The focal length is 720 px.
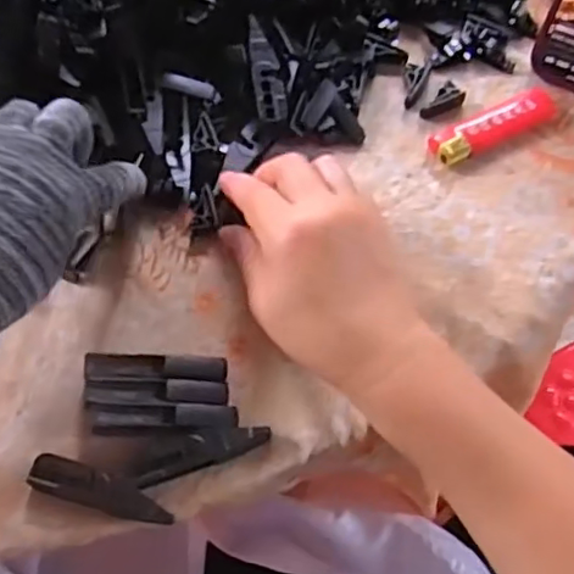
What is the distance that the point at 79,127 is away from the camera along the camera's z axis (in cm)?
33.4

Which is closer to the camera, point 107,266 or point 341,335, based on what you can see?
point 341,335

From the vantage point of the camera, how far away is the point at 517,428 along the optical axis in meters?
0.328

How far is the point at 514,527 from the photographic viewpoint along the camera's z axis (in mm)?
325

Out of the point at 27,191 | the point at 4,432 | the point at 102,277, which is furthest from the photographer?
the point at 102,277

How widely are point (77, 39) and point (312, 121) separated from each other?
0.431 feet

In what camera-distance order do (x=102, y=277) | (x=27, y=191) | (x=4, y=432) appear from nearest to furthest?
(x=27, y=191) < (x=4, y=432) < (x=102, y=277)

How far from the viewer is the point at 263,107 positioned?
1.311ft

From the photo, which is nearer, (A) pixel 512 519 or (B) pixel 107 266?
(A) pixel 512 519

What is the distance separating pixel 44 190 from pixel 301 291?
0.120 meters

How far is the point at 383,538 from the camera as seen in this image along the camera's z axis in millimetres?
479

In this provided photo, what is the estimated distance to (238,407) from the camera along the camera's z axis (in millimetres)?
348

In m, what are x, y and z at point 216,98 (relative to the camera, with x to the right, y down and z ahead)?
(-0.040, -0.107, 0.409)

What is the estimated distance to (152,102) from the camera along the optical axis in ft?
1.301

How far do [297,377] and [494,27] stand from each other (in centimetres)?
25.9

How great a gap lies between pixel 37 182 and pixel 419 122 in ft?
0.741

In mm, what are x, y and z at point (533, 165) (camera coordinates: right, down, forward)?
(142, -70, 412)

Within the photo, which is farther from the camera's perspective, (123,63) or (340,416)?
(123,63)

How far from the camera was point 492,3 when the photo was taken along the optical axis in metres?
0.454

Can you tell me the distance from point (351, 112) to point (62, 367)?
0.212 metres

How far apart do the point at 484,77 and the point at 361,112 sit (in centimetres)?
8.2

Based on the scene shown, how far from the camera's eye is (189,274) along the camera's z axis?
379 mm

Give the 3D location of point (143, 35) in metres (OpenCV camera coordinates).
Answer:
(-0.080, -0.140, 0.403)
